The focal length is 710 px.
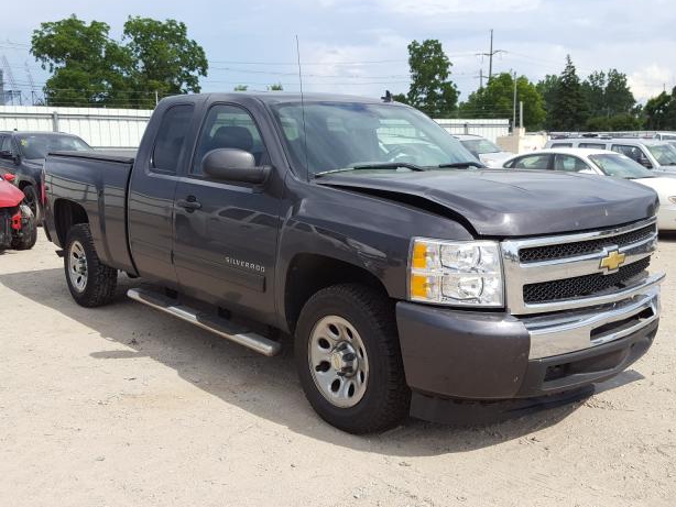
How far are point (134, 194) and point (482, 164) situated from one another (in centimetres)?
272

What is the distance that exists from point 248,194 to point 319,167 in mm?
506

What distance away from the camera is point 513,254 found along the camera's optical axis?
11.2 feet

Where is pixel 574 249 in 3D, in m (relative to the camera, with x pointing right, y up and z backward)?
(1.21, 0.02, -3.65)

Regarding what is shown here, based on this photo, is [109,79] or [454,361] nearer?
[454,361]

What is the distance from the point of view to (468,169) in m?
4.80

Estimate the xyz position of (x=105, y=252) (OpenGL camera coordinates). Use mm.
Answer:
(-2066, 10, -6303)

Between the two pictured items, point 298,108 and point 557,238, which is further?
point 298,108

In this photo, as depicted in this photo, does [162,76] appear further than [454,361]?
Yes

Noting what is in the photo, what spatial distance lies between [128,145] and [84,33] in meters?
38.9

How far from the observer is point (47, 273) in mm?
8891

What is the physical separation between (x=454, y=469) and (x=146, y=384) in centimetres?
226

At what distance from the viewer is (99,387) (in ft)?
15.8

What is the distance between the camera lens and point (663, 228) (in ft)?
38.6

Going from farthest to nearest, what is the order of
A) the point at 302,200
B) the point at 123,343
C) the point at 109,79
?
1. the point at 109,79
2. the point at 123,343
3. the point at 302,200

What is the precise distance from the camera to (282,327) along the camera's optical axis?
14.8 ft

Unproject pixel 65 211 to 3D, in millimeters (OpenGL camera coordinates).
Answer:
(-2778, 427, -7239)

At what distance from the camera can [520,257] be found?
3438 mm

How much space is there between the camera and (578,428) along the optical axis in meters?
4.15

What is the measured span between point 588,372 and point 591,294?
0.41 metres

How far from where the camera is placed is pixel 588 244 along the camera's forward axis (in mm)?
3719

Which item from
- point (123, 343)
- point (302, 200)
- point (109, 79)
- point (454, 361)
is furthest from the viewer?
point (109, 79)

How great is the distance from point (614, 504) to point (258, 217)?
8.29ft
